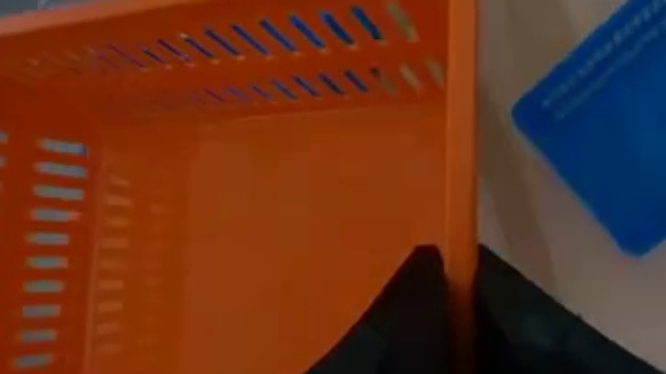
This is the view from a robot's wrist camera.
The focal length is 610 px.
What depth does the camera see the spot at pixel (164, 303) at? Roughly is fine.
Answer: 189mm
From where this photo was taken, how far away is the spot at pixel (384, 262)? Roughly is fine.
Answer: 160mm
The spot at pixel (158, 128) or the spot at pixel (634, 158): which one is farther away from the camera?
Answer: the spot at pixel (634, 158)
